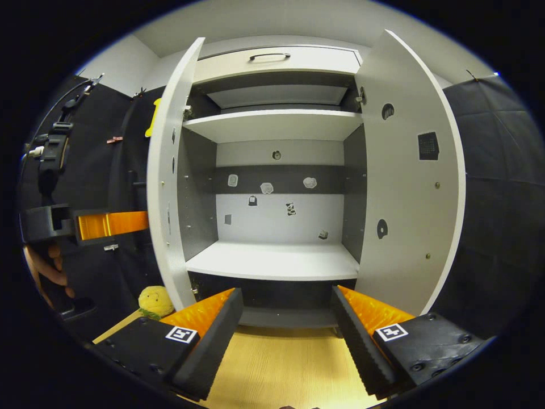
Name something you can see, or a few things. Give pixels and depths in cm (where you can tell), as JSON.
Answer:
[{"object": "wooden floor", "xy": [284, 363]}, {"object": "yellow plush toy", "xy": [155, 300]}, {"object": "shoe cabinet", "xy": [272, 258], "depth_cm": 51.9}, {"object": "handle", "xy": [268, 57]}]

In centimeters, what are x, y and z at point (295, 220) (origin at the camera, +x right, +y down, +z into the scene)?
(8.7, 6.9, 68.2)

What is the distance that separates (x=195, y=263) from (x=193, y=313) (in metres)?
0.418

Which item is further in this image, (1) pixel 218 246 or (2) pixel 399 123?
(1) pixel 218 246

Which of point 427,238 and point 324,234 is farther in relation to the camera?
point 324,234

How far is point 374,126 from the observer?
0.302 metres

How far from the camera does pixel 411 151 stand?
194 mm

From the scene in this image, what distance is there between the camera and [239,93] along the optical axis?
547mm

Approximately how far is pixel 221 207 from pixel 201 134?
328 millimetres

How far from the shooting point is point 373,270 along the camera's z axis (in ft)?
1.002

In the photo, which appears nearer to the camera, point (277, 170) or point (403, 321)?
point (403, 321)

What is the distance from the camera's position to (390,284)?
0.762ft

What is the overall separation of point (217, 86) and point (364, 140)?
495mm

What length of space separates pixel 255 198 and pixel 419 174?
57.7 centimetres

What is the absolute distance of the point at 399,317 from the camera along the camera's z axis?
0.228 ft

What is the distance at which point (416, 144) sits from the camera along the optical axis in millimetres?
177

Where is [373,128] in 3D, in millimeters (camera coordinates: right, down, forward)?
(209, -184, 309)

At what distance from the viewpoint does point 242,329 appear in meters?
0.490
